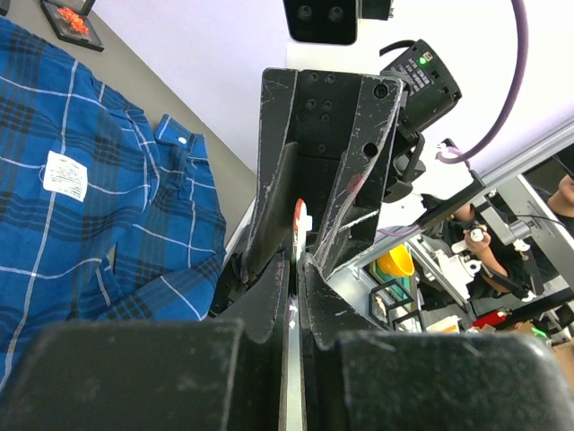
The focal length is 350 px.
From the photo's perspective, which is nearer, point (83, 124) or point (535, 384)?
point (535, 384)

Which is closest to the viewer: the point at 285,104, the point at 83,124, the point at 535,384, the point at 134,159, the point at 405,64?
the point at 535,384

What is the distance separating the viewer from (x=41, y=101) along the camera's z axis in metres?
0.42

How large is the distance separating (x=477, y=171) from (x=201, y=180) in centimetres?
55.5

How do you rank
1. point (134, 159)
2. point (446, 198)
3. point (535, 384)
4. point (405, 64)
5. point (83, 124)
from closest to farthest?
point (535, 384)
point (405, 64)
point (83, 124)
point (134, 159)
point (446, 198)

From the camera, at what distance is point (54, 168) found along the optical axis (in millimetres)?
376

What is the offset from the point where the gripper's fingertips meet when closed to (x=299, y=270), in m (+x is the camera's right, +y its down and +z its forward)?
(0.002, 0.000, -0.027)

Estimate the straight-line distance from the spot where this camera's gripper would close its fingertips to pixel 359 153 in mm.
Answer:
73

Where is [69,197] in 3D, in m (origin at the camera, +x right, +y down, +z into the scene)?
(-0.239, -0.020, 0.375)

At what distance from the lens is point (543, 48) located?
59.4 cm

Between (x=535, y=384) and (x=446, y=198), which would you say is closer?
(x=535, y=384)

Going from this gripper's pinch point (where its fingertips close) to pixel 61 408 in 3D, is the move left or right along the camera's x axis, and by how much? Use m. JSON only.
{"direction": "left", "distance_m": 0.021}

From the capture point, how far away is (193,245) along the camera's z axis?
0.48 metres

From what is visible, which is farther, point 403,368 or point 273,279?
point 273,279

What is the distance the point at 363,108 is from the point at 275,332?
0.492 feet

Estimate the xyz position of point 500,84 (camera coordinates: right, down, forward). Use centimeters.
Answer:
(37.4, -23.4, 62.0)

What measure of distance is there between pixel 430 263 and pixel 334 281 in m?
0.77

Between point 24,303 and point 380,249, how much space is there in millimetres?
676

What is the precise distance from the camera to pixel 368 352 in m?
0.03

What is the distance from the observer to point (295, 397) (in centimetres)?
10.4

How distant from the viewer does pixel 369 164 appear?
0.19 metres

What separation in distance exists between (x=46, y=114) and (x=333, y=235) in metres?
0.42

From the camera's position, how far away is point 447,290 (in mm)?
1419

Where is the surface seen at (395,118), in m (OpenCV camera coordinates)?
(0.058, -0.054, 0.194)

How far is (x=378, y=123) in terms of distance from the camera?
18.9 cm

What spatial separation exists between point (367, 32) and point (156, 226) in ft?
1.16

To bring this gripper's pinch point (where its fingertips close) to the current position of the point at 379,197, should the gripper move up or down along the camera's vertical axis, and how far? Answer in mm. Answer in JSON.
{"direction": "up", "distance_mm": 30}
